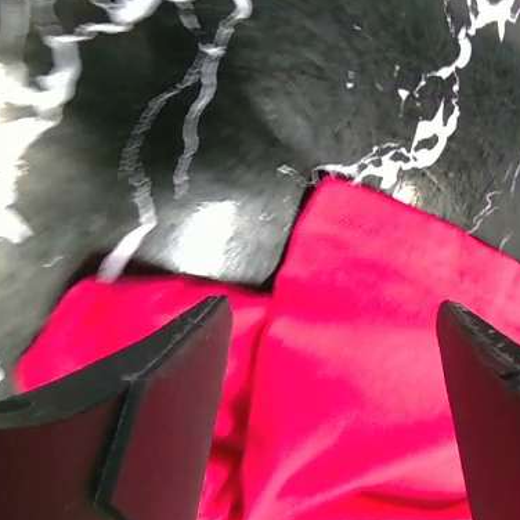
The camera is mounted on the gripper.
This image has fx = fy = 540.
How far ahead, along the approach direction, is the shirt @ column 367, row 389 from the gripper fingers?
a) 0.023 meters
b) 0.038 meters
a) 0.023 meters
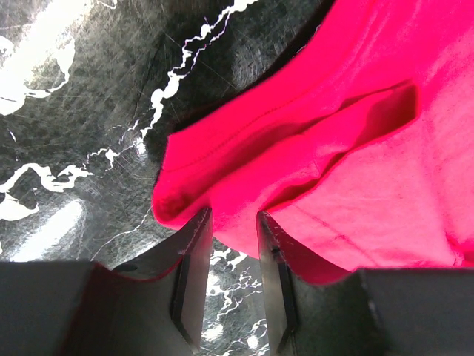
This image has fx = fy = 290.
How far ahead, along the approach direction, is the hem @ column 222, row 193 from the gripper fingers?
0.012 meters
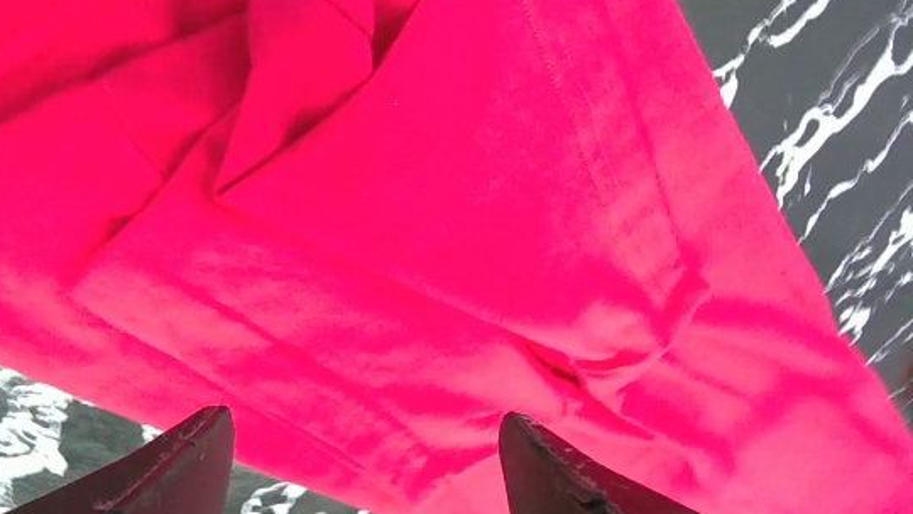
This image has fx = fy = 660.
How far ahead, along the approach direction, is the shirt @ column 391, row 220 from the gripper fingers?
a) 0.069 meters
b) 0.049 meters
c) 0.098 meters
a) 0.069 meters
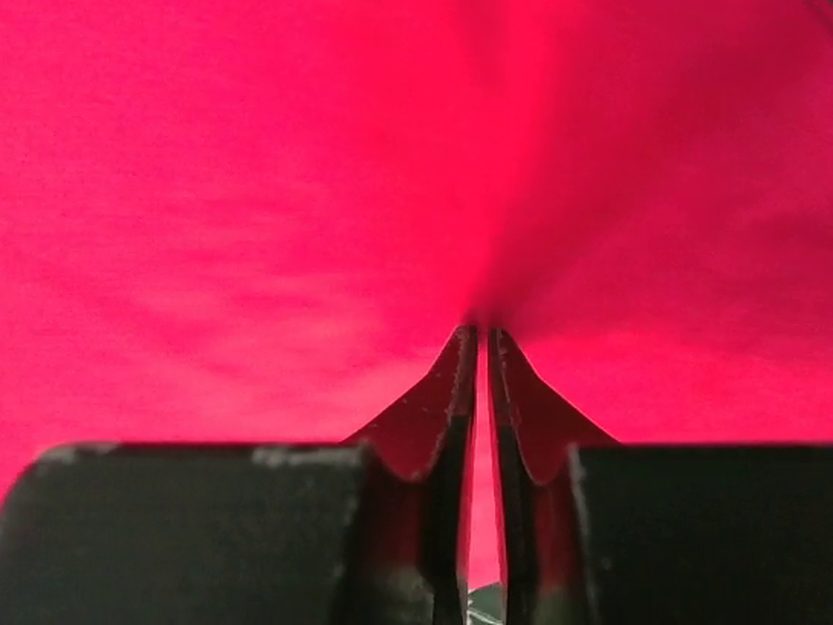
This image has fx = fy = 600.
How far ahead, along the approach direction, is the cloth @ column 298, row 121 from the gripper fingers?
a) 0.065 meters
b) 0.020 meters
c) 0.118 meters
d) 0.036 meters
b) 0.020 meters
